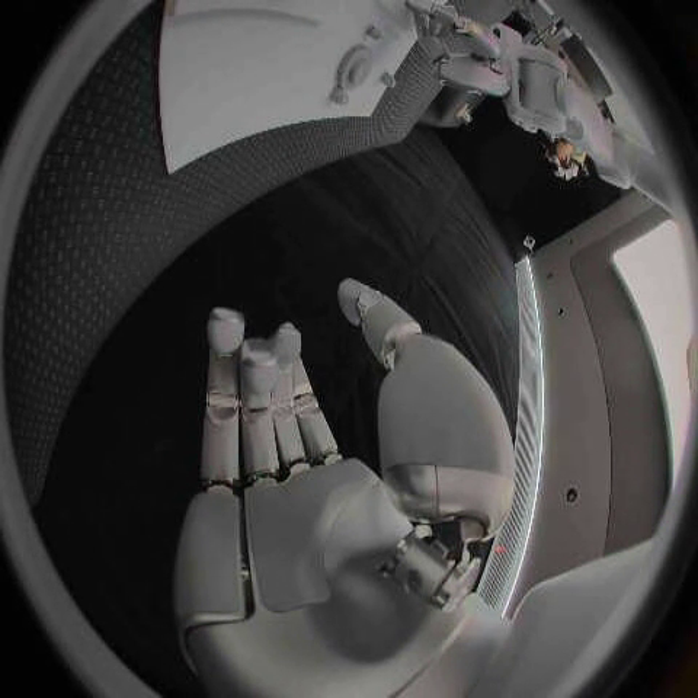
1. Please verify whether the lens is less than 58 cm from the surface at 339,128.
Yep.
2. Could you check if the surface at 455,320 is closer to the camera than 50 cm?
Nope.
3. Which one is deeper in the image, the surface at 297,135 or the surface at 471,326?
The surface at 471,326.
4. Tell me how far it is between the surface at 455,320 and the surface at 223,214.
About 105.5 cm.
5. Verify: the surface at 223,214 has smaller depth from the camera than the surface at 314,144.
Yep.
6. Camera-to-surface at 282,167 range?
About 25.4 cm.
